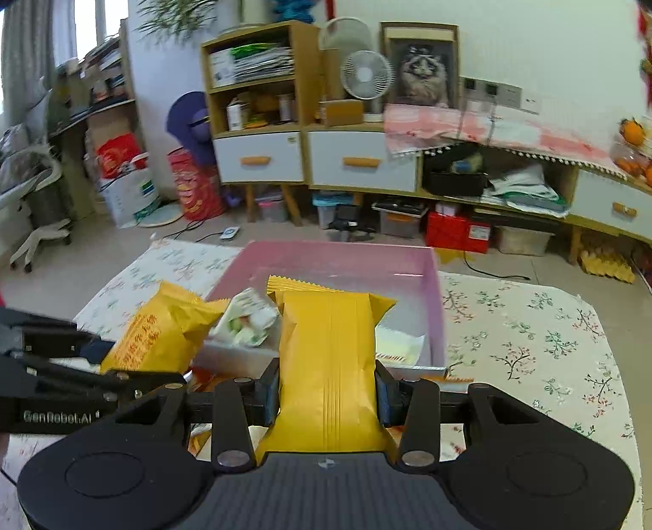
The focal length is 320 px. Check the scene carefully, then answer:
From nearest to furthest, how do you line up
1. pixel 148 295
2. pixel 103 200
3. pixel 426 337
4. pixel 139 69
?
pixel 426 337 < pixel 148 295 < pixel 139 69 < pixel 103 200

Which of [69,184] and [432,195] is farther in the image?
[69,184]

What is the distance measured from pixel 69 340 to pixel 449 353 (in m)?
0.337

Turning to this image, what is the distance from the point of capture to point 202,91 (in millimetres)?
1149

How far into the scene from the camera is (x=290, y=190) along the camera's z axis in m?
1.194

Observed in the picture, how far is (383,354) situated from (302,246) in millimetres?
197

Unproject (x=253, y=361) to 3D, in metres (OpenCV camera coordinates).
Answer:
(-0.066, 0.086, 0.270)

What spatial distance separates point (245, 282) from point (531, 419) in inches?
15.56

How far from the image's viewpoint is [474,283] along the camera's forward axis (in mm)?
393

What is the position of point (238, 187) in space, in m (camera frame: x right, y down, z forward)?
(-0.371, -0.332, 1.284)

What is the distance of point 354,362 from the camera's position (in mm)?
110

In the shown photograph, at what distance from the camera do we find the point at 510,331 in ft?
1.035

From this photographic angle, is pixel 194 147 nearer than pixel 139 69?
Yes

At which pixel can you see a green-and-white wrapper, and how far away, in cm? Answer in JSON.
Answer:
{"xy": [248, 319], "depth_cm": 30.7}

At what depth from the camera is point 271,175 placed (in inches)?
44.45

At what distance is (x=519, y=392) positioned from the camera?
0.809 ft

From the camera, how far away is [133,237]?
55.26 inches

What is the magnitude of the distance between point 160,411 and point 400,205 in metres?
1.066
